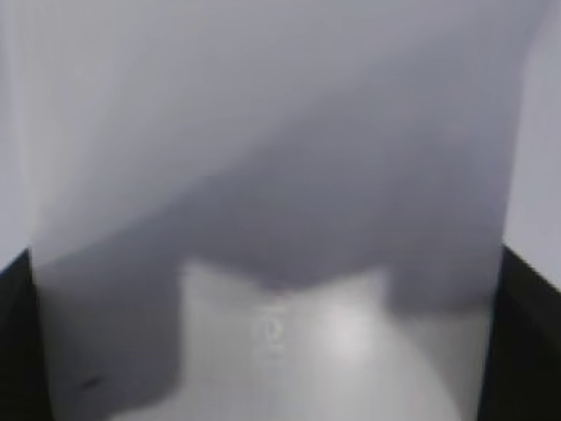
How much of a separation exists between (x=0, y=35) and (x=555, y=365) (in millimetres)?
186

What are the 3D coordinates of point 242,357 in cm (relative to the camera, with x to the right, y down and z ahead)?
(-0.5, 2.0, 10.3)

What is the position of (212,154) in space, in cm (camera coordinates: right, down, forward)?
(-0.8, -0.7, 8.9)

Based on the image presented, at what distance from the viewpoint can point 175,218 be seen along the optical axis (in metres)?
0.092

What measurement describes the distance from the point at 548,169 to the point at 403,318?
0.136m

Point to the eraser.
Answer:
[268, 167]

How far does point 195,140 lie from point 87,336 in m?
0.032

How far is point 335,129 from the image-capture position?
3.50 inches

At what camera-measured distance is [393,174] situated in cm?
9.2

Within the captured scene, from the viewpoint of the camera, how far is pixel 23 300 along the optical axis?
9.6cm

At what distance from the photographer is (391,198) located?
0.307 ft

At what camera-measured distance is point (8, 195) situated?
237mm

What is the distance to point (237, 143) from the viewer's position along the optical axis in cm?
8.8

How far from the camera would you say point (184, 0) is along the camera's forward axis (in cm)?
8.2
